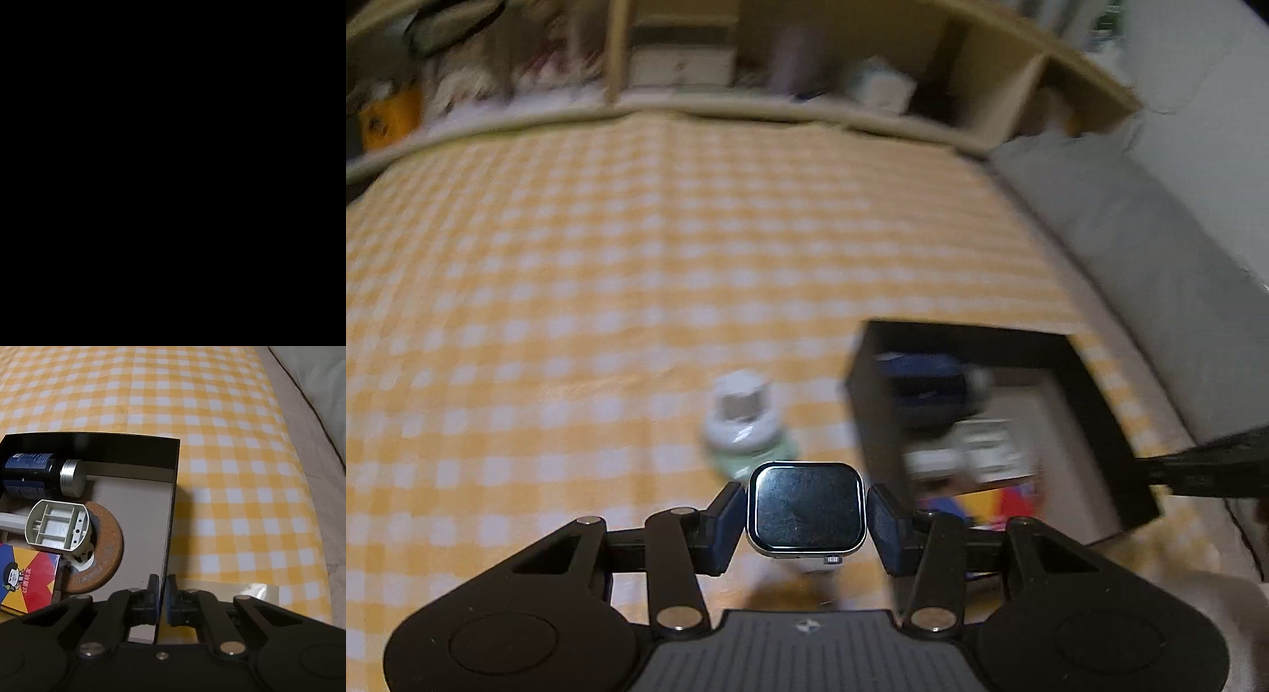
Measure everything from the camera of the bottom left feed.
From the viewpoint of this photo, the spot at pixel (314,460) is 0.309 m away.
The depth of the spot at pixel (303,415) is 0.348 m.
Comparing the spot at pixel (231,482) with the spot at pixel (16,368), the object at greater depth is the spot at pixel (16,368).
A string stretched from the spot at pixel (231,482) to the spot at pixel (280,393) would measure 0.244 m.
